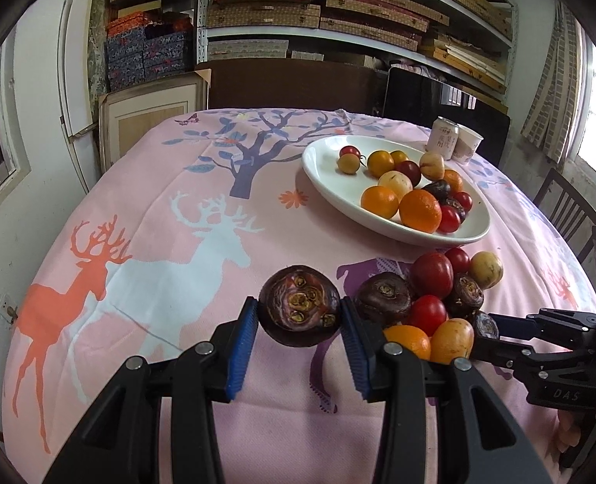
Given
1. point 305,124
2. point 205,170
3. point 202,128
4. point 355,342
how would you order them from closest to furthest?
point 355,342 < point 205,170 < point 202,128 < point 305,124

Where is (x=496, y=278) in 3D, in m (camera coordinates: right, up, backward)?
(0.187, -0.034, -0.167)

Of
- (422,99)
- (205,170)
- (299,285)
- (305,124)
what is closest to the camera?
(299,285)

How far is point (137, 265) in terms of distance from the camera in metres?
0.171

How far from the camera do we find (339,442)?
0.100 m

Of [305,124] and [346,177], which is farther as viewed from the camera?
[305,124]

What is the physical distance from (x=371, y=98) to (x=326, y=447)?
4.300 ft

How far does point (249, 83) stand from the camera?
945 mm

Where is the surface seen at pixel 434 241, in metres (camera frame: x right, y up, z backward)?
(0.117, 0.001, -0.183)

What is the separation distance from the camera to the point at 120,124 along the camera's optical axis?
34.26 inches

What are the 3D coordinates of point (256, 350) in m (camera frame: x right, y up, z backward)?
(-0.026, -0.069, -0.140)

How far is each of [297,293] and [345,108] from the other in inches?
47.24

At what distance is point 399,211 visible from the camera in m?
0.218

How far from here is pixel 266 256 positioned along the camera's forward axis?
0.198 m

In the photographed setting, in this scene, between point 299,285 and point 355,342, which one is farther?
point 299,285

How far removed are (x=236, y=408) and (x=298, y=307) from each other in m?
0.074

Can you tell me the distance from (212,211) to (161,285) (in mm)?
97

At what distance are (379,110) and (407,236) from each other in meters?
1.166

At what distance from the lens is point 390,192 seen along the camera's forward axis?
0.715ft

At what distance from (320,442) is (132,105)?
138.5 centimetres

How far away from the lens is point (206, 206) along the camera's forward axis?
23.6 centimetres

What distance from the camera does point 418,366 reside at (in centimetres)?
6.4

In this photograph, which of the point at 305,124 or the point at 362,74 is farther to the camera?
the point at 362,74
